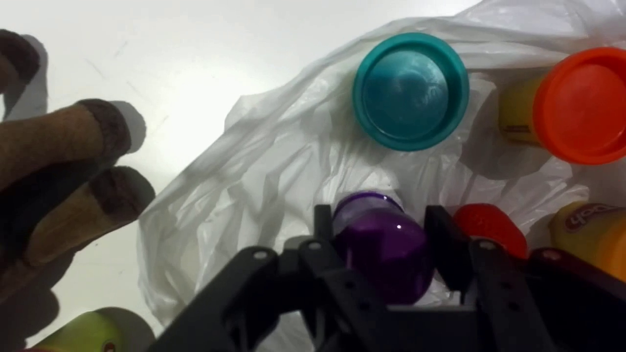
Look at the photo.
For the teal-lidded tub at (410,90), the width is 5.1 cm.
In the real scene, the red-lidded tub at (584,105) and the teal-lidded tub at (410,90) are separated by 7.9 cm, point to point.
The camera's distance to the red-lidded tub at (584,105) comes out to 16.3 cm.
